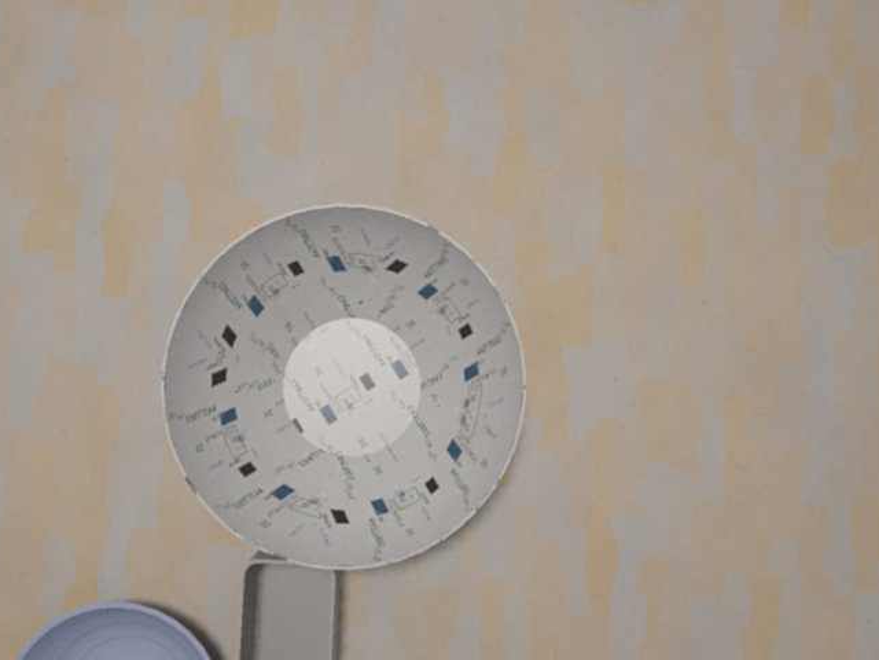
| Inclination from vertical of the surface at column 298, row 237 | 24 degrees |
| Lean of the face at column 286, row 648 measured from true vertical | 90 degrees |
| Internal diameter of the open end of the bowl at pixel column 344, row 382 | 18 cm |
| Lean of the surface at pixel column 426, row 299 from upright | 33 degrees |
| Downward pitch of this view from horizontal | 83 degrees |
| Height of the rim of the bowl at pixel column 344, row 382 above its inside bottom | 8 cm |
